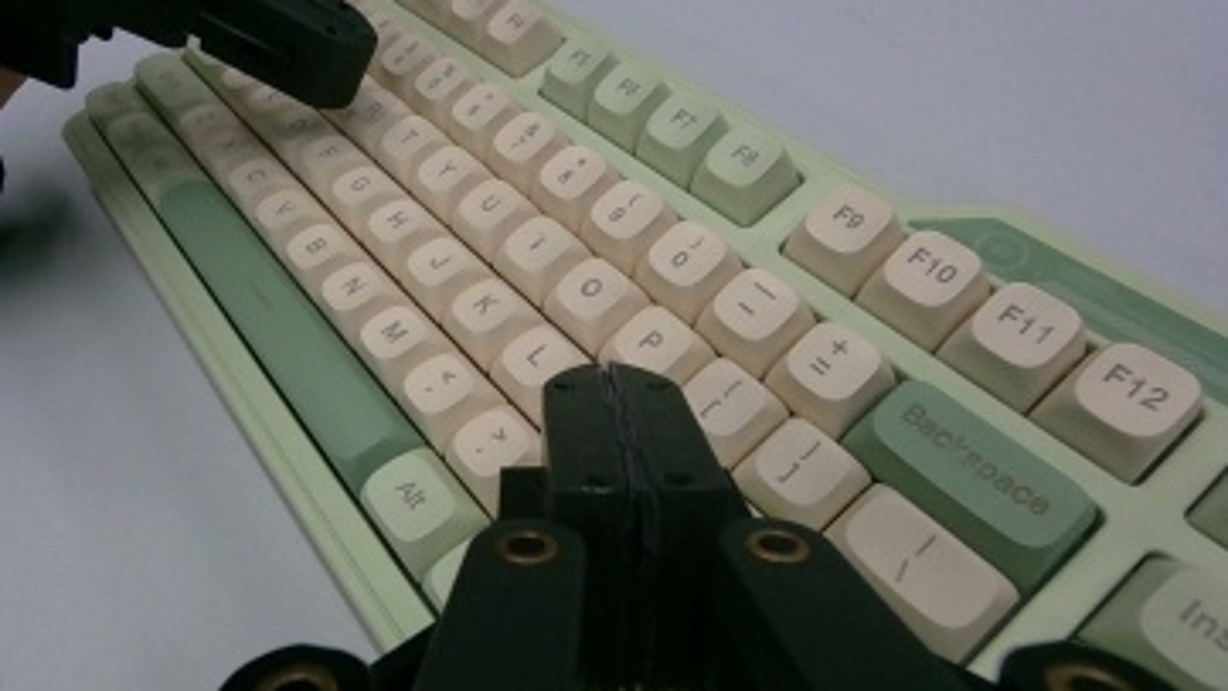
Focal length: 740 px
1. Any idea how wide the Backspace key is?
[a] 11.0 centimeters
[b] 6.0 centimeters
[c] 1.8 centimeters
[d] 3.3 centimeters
[c]
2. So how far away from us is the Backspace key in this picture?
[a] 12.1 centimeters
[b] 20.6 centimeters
[a]
